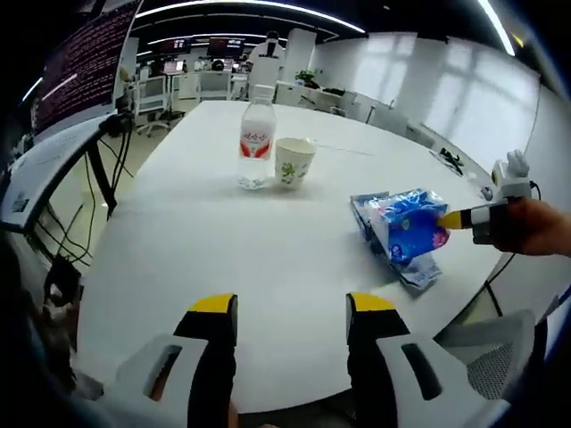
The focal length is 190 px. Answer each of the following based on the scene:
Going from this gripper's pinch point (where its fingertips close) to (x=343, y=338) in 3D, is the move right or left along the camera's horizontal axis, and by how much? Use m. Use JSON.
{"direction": "right", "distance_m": 0.060}

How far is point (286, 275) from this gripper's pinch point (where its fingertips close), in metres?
0.102

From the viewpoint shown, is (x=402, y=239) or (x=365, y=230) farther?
(x=365, y=230)

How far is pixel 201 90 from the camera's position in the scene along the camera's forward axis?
6.284 feet

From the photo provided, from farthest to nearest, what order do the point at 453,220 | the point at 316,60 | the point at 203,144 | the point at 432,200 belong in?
the point at 316,60 → the point at 203,144 → the point at 432,200 → the point at 453,220

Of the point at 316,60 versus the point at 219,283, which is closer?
the point at 219,283

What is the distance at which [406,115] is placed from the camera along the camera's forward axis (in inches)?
94.47

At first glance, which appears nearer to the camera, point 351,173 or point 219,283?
point 219,283

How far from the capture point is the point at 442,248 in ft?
1.068

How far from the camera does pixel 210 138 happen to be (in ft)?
1.527

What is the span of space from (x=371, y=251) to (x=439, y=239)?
4.64 inches

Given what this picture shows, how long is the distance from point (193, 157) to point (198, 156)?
0.013m

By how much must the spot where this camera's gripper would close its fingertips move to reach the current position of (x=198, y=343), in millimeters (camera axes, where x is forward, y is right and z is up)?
(-67, -36, -3)

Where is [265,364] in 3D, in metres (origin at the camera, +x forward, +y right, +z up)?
(0.141, -0.026, -0.148)

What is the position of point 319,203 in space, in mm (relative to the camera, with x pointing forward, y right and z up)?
(341, 50, 18)

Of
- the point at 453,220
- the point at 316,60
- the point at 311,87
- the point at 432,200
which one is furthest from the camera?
the point at 316,60

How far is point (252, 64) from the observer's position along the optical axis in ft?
6.605

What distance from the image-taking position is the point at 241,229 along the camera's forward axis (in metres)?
0.260

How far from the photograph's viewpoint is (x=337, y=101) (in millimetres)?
2983

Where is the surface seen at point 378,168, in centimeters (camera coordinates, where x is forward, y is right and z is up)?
(55.0, 27.8, 14.6)

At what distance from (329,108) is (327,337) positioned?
3.631 metres

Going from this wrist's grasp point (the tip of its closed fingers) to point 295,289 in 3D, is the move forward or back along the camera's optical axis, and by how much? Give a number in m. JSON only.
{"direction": "forward", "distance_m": 0.087}

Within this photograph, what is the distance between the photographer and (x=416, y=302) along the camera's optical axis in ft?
0.716

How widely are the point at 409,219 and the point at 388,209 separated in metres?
0.037

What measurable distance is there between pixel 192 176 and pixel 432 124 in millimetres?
3066

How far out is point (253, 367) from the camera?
0.444 ft

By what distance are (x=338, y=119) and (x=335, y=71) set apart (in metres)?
4.662
